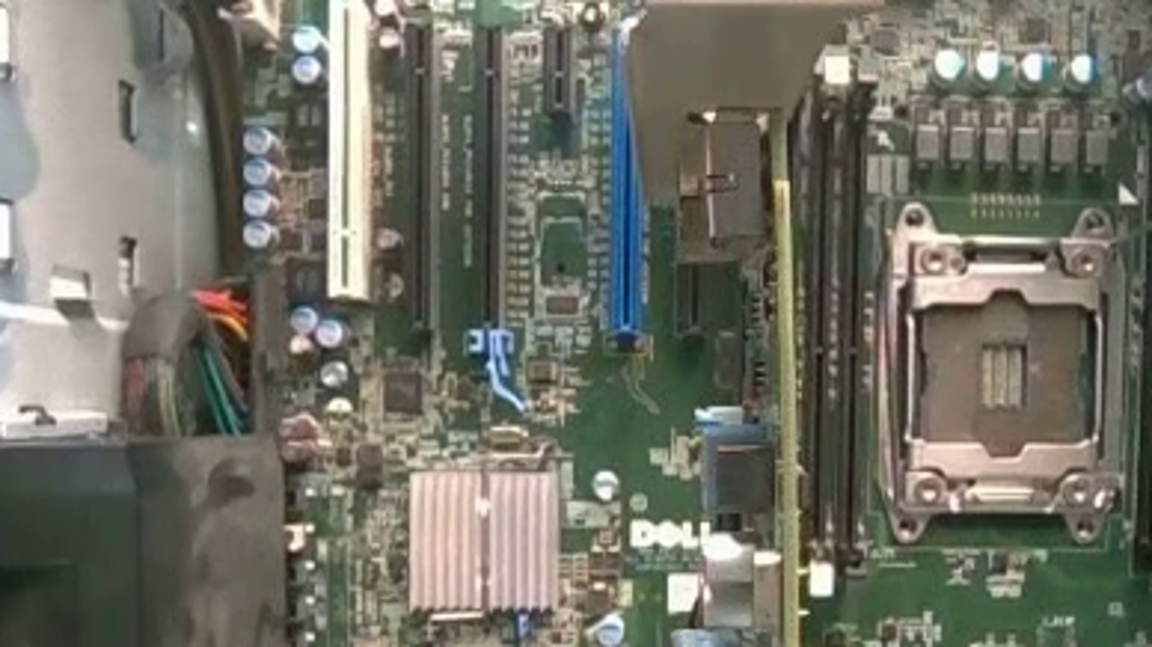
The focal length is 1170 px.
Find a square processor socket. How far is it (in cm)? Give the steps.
Location: (1005, 363)
Edges: (999, 513), (1003, 237)
Size in the image = √((1003 − 999)² + (513 − 237)²) = 276 px
Real size ≈ 8.4 cm
Distance = focal length × real size / size in the image = 1170 × 8.4 / 276 = 35.6 cm
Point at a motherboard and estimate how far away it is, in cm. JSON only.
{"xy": [524, 408], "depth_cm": 35.4}
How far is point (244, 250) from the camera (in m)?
0.345
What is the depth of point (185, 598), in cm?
26.4
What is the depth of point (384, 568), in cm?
35.7
